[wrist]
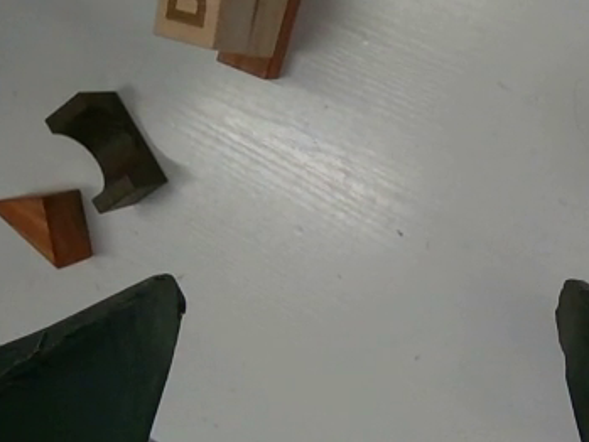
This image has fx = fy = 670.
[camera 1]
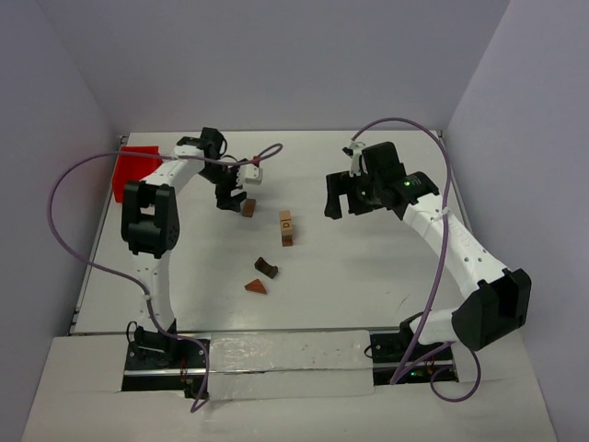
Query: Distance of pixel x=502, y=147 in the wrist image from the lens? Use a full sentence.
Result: The picture puts pixel x=502, y=147 in the wrist image at a depth of 31.0 centimeters.
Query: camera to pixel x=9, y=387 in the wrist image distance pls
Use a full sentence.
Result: The estimated depth of pixel x=9, y=387 in the wrist image from the camera is 9.2 centimeters.
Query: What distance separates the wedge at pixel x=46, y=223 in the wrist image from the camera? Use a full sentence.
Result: The z-distance from the camera to the wedge at pixel x=46, y=223 in the wrist image is 39.5 centimeters.
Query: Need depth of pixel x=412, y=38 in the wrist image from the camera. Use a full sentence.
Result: From where the picture was taken, pixel x=412, y=38 in the wrist image is about 31.8 centimeters away.
